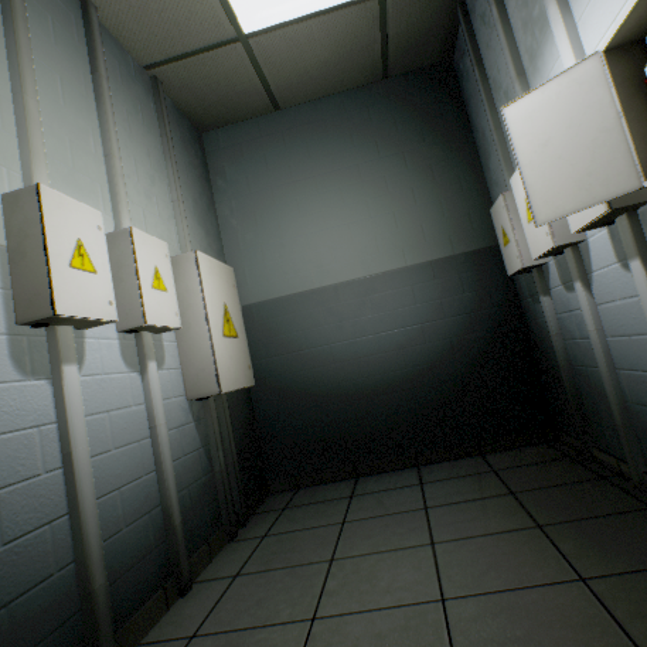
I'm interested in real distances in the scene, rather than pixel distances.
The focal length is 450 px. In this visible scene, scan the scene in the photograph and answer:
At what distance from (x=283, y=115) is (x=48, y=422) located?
335 cm

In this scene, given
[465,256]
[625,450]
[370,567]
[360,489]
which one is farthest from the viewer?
[465,256]

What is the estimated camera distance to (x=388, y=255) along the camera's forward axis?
151 inches

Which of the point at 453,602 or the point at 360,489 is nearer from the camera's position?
the point at 453,602

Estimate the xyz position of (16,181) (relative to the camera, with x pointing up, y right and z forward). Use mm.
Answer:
(566, -1219, 1781)

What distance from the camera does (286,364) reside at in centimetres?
393

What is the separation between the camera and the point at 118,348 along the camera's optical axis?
222cm

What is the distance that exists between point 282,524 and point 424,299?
2.02 meters

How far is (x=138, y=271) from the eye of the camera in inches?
87.9

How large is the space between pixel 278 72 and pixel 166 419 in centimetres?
278

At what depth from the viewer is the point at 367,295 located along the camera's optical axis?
3853mm

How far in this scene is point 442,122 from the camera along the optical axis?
383 cm

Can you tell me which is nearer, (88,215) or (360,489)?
(88,215)

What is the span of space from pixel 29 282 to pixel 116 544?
3.68 ft

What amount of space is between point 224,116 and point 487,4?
7.51 feet

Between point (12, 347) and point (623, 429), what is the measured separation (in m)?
2.73

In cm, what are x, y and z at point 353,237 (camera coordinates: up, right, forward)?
(76, 26, 390)

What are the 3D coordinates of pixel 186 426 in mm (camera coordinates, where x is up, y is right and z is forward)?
(-603, -811, 2719)

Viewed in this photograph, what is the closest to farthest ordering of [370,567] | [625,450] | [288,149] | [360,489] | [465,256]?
[370,567] → [625,450] → [360,489] → [465,256] → [288,149]

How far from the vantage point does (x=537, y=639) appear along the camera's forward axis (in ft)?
4.64

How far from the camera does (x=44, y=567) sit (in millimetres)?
1570

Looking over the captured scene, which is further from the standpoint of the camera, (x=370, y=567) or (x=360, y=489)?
(x=360, y=489)

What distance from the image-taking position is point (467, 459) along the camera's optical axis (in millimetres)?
3574
